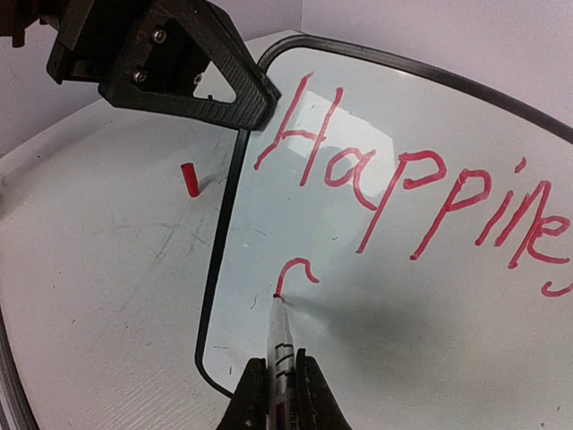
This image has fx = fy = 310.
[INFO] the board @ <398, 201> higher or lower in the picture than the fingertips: higher
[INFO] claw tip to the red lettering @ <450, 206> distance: 8.3 cm
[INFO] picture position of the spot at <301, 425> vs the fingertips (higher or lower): lower
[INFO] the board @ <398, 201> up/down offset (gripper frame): up 4.3 cm
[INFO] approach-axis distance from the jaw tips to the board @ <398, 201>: 4.1 cm
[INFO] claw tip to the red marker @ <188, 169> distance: 23.7 cm
